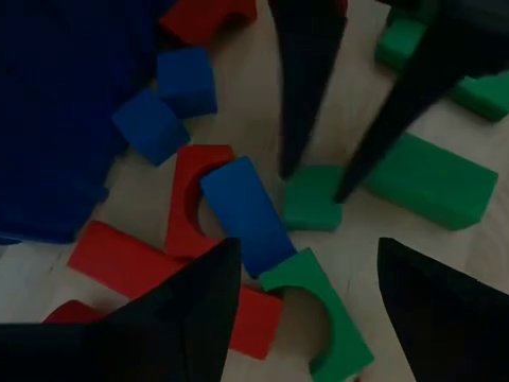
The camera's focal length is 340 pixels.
Operator: If a tape measure were stretched from the blue wedge located at 246,212 to the green arch block located at 339,325, which way would it unroll in the image, left or right? Format: JSON
Robot: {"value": "right"}
Operator: Switching this landscape shot to portrait by rotating it 90 degrees to the right, is the green arch block located at 339,325 below or above the red arch located at 188,191? Format: JSON
Robot: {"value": "below"}
Operator: Which way, leftward or rightward in the camera's view, must the long green block located at 432,181 be slid to knock into the blue wedge located at 246,212? Format: JSON
Robot: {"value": "leftward"}
Operator: Sorting the small green block located at 312,202 and the long green block located at 432,181 by pixel x in ascending order, which comes first, the small green block located at 312,202 or the long green block located at 432,181? Format: JSON
Robot: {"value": "the small green block"}
